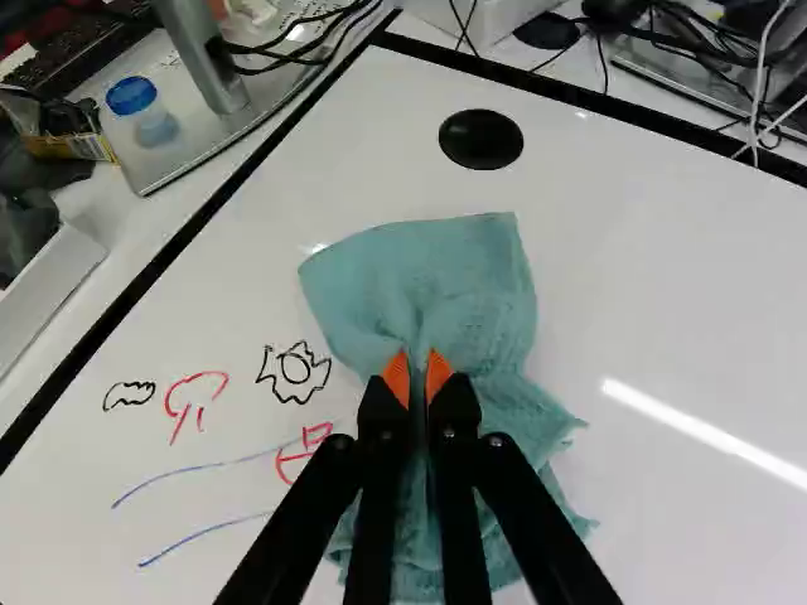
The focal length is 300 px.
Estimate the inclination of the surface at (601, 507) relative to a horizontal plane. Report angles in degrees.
0
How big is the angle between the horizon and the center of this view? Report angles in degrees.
66
